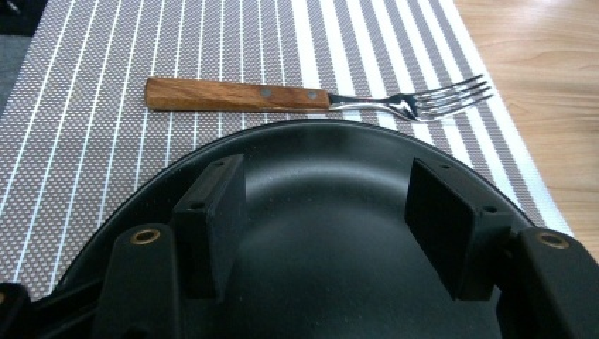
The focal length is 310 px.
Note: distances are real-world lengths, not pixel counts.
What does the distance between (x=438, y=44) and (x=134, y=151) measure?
0.23 meters

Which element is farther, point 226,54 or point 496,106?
point 496,106

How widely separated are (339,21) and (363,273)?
7.19 inches

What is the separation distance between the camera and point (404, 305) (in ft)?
0.45

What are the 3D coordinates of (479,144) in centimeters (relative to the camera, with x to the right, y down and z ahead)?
(11.8, -1.6, 19.9)

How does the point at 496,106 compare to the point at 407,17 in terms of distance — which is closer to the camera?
the point at 496,106

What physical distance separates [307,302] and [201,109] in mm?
112

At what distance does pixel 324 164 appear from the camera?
0.15 metres

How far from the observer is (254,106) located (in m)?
0.17

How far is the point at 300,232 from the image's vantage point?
142mm

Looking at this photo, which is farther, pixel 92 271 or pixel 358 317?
pixel 358 317

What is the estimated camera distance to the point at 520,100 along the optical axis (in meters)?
0.23

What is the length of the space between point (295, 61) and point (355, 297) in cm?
14.7

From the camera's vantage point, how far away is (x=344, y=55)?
21.4 cm

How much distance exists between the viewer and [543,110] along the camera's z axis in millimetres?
229

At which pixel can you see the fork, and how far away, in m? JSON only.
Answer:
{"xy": [311, 99], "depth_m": 0.179}

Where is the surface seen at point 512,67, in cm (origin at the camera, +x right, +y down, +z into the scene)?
(17.3, -8.4, 24.7)

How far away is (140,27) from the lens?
19.1 cm
